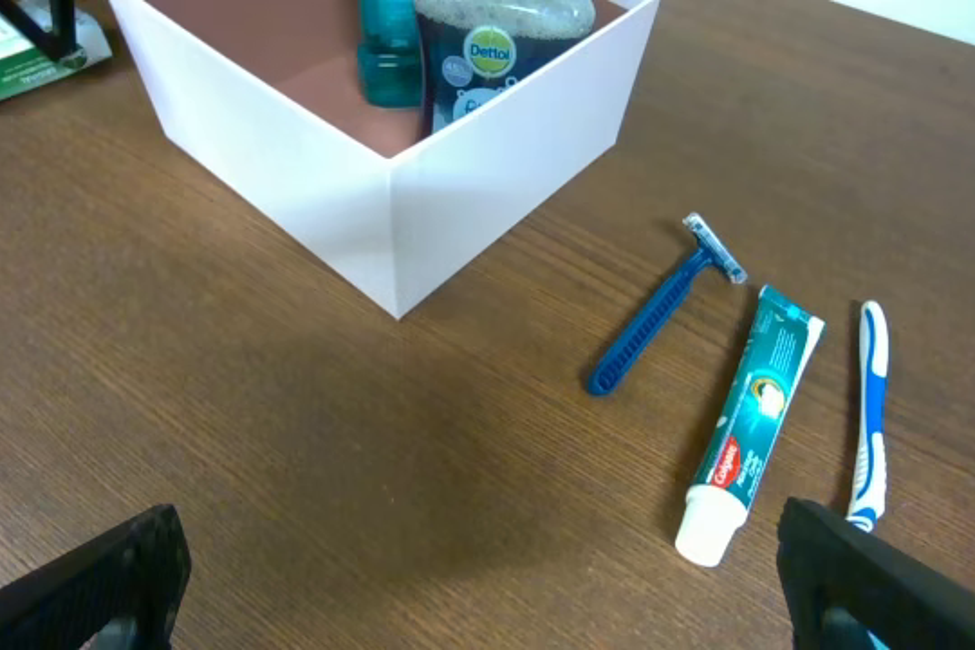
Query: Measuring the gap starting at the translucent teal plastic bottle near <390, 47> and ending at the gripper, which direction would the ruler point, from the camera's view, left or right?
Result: Right
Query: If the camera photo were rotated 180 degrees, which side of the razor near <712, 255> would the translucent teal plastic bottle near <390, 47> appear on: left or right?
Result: Right
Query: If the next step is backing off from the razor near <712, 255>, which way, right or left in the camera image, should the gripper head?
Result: Left
